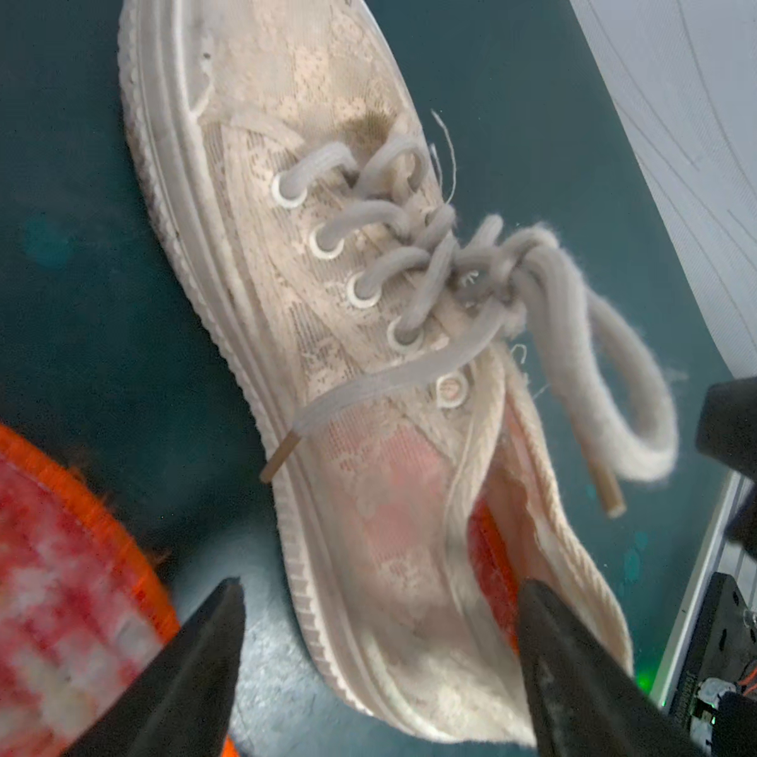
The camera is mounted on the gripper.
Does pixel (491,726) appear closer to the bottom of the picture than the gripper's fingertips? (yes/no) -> yes
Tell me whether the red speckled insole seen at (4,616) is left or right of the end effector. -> left
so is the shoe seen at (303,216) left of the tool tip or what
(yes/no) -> yes
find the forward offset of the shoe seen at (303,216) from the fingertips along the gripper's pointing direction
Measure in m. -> roughly 0.070 m
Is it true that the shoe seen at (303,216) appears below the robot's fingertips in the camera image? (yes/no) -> no
